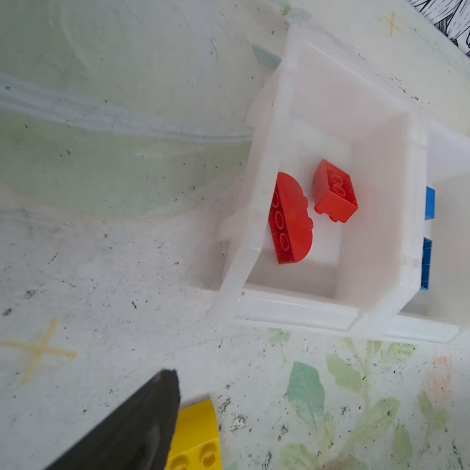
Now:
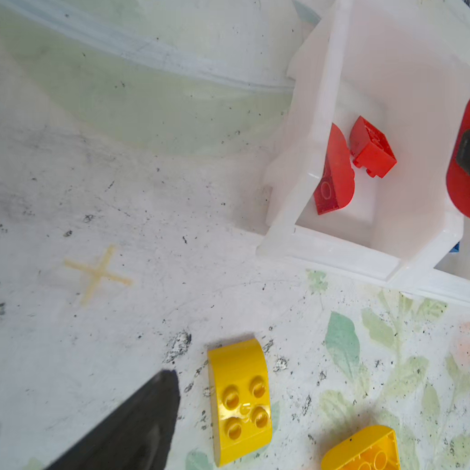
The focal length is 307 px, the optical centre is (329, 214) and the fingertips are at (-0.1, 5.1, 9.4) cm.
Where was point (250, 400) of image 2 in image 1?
out of view
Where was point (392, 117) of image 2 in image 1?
[357, 156]
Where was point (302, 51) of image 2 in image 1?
[260, 100]
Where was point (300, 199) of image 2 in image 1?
[243, 267]
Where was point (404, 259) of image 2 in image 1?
[364, 310]
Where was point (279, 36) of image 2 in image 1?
[237, 85]
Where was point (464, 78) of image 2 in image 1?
[422, 123]
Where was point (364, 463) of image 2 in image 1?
out of view
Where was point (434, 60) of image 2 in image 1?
[391, 106]
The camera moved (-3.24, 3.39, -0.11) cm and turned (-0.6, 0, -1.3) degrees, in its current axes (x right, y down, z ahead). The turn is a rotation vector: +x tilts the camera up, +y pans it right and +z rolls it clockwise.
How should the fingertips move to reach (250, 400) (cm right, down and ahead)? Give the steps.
Same point in image 1: out of view, so can't triangulate
Depth ~ 18.5 cm
Right of the camera ~ -4.8 cm
Down from the camera ~ 10.5 cm
Offset = (right, down, depth) - fingertips = (-4.8, 10.5, 18.5) - (-0.1, 5.1, 9.4) = (-4.7, 5.4, 9.1) cm
Would closing now pinch that exact spot? no
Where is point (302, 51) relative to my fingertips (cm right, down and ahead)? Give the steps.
Same point in image 1: (260, 100)
Lens distortion: small
Corrected for the turn = (260, 100) rotated by (0.6, 0, 1.3) degrees = (262, 95)
Parallax in y = 95 - 51 = 44 px
Pixels from centre = 95 - 214 = -119 px
Depth = (focal length * move down - pixels from centre * move ahead) / parallax = (307 * 3.39 - (-119) * (-0.11)) / 44 = (1040.73 - 13.09) / 44 = 1027.64 / 44 = 23.4 cm
Right of the camera ~ -2.0 cm
Down from the camera ~ -11.7 cm
Offset = (right, down, depth) - fingertips = (-2.0, -11.7, 23.4) - (-0.1, 5.1, 9.4) = (-1.9, -16.8, 14.0) cm
Would closing now pinch that exact spot? no
